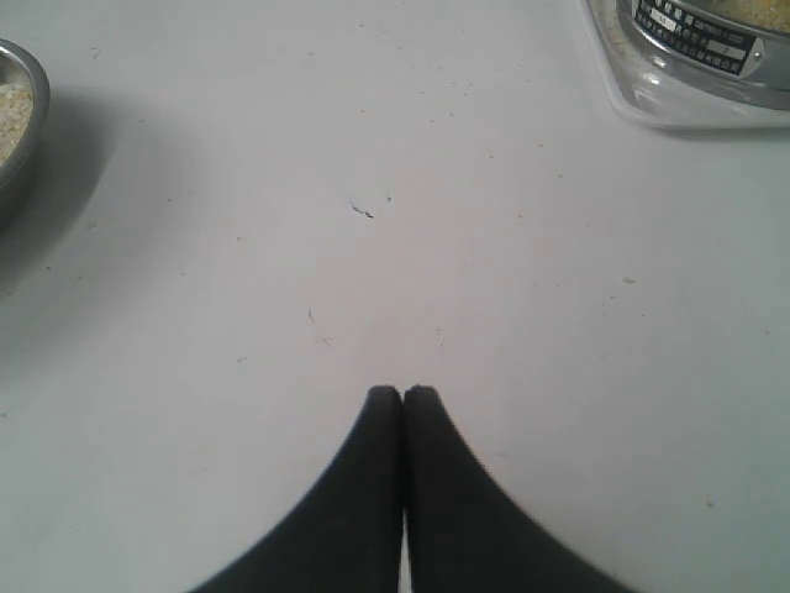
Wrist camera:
**Question:** With columns numbered from the right edge, is the column shift that would bring the steel bowl at [20, 68] to the centre positive or negative?
Options: positive | negative
**Answer:** negative

**Question:** Suppose the right side of the image were blacked out. Would the part of the steel bowl at [20, 68] be hidden?
Options: yes | no
**Answer:** no

